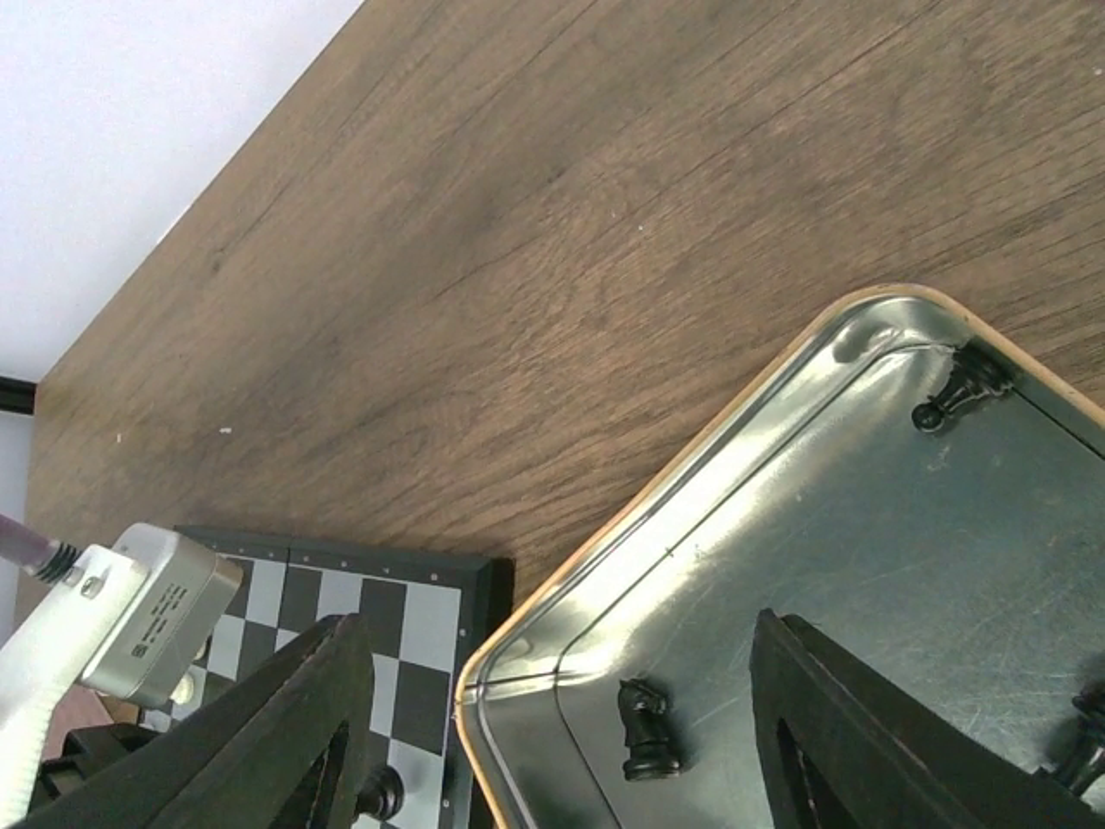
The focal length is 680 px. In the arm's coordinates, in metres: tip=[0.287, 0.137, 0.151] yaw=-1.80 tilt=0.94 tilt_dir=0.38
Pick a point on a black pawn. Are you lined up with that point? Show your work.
Black pawn: at (382, 795)
Where the gripper would land if lowered straight down: (842, 635)
Offset right in the picture ≈ -0.170 m
Offset up in the picture ≈ -0.063 m
Picture right, in the arm's axes = (cos(yaw), sin(yaw)) = (cos(-1.80), sin(-1.80)) = (-0.227, -0.974)
Picture up, in the arm's axes = (-sin(yaw), cos(yaw)) = (0.974, -0.227)
Move = offset right * picture right + offset up * picture up = -0.170 * (-0.227, -0.974) + (-0.063) * (0.974, -0.227) = (-0.023, 0.180) m
Target = tip + move = (0.287, 0.137) + (-0.023, 0.180) = (0.264, 0.317) m
Length of the move = sqrt((-0.023)^2 + 0.180^2) = 0.181 m
Lined up (within 0.02 m)? 0.181 >= 0.02, so no
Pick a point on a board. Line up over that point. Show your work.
Board: at (432, 605)
Where the gripper would land if lowered straight down: (842, 635)
Offset right in the picture ≈ -0.158 m
Offset up in the picture ≈ 0.008 m
Picture right, in the arm's axes = (cos(yaw), sin(yaw)) = (cos(-1.80), sin(-1.80)) = (-0.227, -0.974)
Picture up, in the arm's axes = (-sin(yaw), cos(yaw)) = (0.974, -0.227)
Move = offset right * picture right + offset up * picture up = -0.158 * (-0.227, -0.974) + 0.008 * (0.974, -0.227) = (0.044, 0.152) m
Target = tip + move = (0.287, 0.137) + (0.044, 0.152) = (0.331, 0.289) m
Length of the move = sqrt(0.044^2 + 0.152^2) = 0.158 m
Lined up before the move (within 0.02 m)? 0.158 >= 0.02, so no
